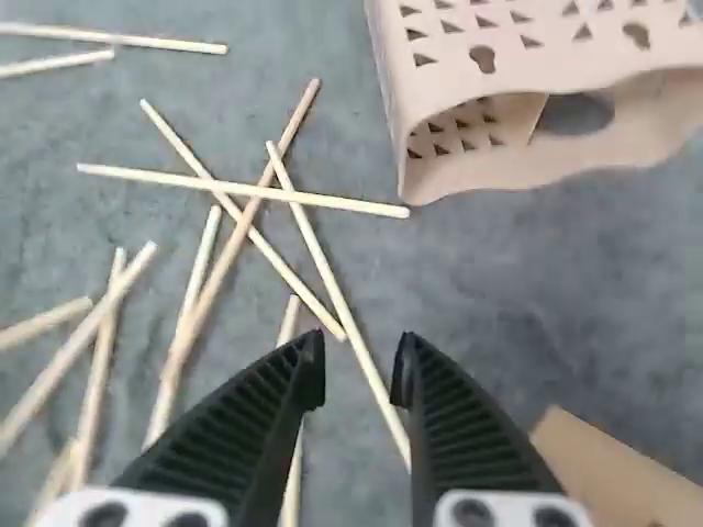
1. Based on this photo, what's the distance between the point at column 618, row 43 and the scattered chopsticks located at column 238, row 190?
Estimated: 19.6 centimetres.
2. Based on this photo, what's the distance between the point at column 545, row 189 and the basket located at column 526, row 66?
Estimated: 7.8 centimetres.
3. Based on this photo, what's the distance between the point at column 85, row 23 and the point at column 201, row 170?
Estimated: 16.1 centimetres.
4. Based on this photo, what's the distance between the point at column 114, row 403 and the point at column 533, row 416?
Estimated: 19.6 centimetres.
5. Camera-wise, the scattered chopsticks located at column 238, row 190 or the basket located at column 526, row 66, which is closer?
The basket is closer.
6. Measure how much further back the point at column 85, row 23 is relative to the point at column 358, row 156.
By about 5.9 centimetres.
